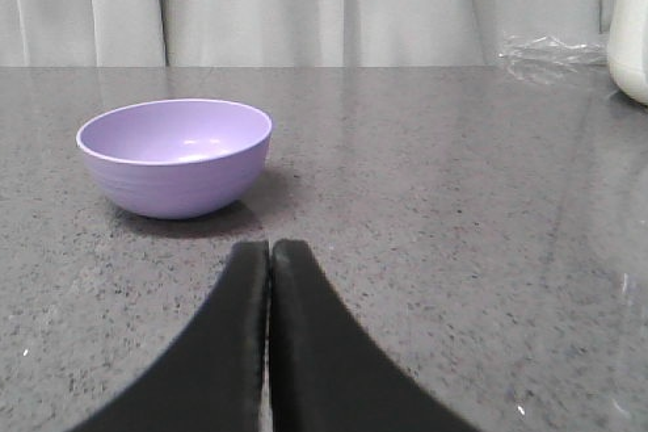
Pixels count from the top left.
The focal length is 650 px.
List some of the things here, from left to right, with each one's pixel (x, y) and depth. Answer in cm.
purple bowl: [184, 158]; 49.3 cm
clear plastic bag: [543, 59]; 82.4 cm

